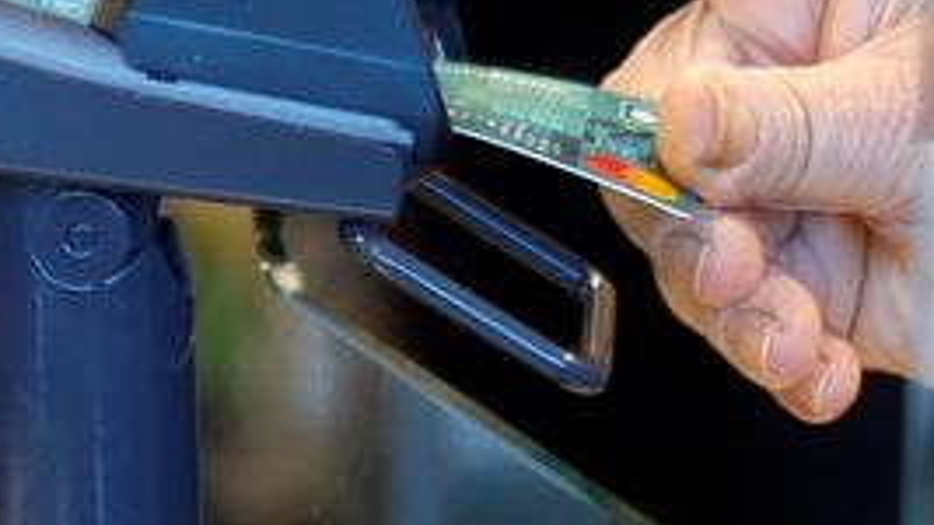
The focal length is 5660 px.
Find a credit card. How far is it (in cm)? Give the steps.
Pixel: (564, 131)
Opposite edges: (435, 71), (704, 204)
Apparent span = √((704 − 435)² + (204 − 71)²) = 300 px
Actual span ≈ 6.5 cm
Depth = focal length × actual span / apparent span = 5660 × 6.5 / 300 = 122.6 cm
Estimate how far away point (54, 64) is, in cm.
119.4
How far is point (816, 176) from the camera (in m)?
1.250
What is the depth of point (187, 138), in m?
1.195
